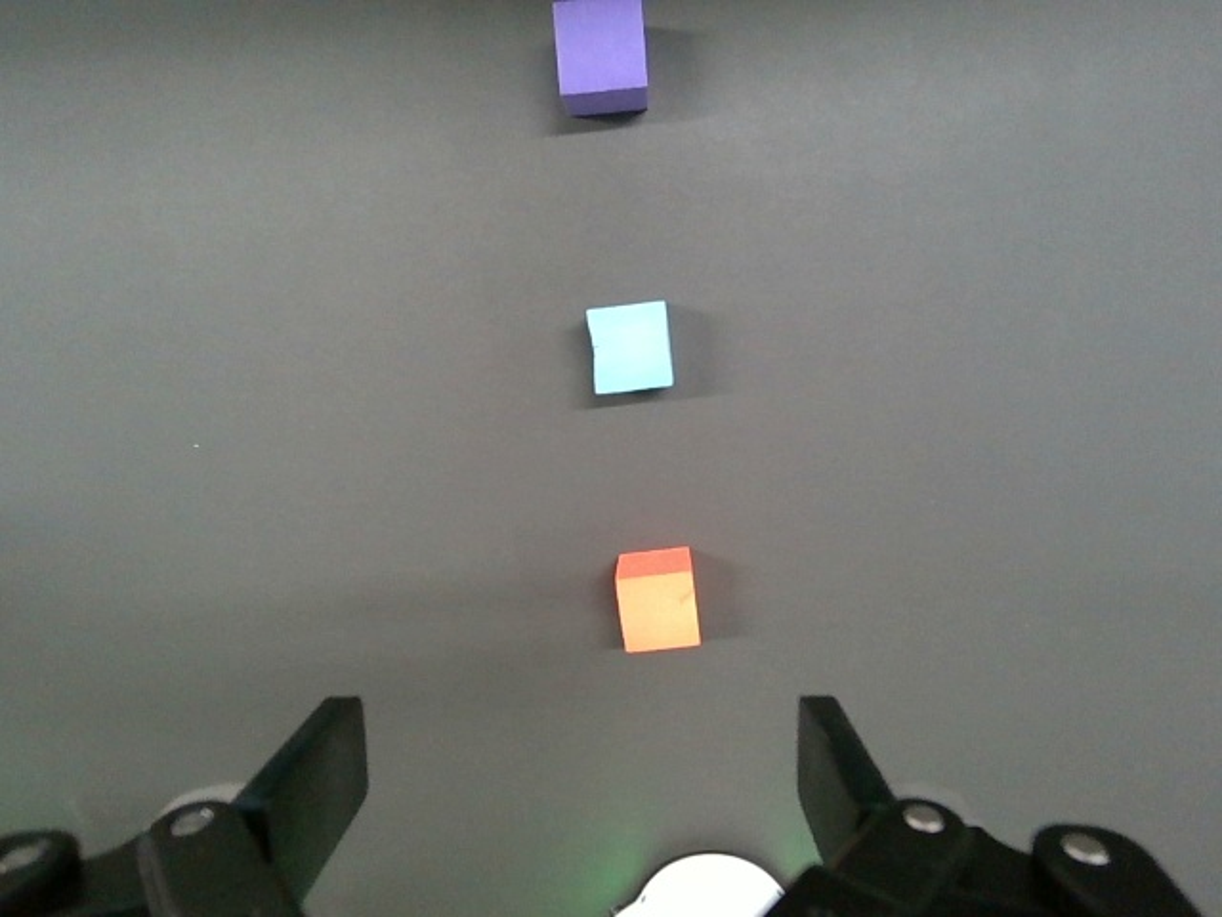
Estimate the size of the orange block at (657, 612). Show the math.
Real size ≈ 8.3 cm
Edge pixels: (651, 550), (662, 649)
Size in the image = √((662 - 651)² + (649 - 550)²) = 100 px
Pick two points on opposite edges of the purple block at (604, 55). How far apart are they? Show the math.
Real size ≈ 6.0 cm
Edge pixels: (558, 59), (644, 53)
Size in the image = √((644 - 558)² + (59 - 53)²) = 86 px
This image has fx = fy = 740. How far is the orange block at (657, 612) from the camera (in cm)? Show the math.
Distance from the camera = focal length · real size / size in the image = 740 · 8.3 / 100 = 61.4 cm
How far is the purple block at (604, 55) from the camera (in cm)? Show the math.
Distance from the camera = focal length · real size / size in the image = 740 · 6.0 / 86 = 51.6 cm
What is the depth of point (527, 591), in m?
0.652
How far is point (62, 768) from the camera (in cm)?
71.2
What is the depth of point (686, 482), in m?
0.626
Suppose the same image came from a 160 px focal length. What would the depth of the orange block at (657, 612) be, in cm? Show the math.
Distance from the camera = focal length · real size / size in the image = 160 · 8.3 / 100 = 13.3 cm
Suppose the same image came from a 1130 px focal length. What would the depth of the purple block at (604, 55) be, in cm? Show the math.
Distance from the camera = focal length · real size / size in the image = 1130 · 6.0 / 86 = 78.8 cm
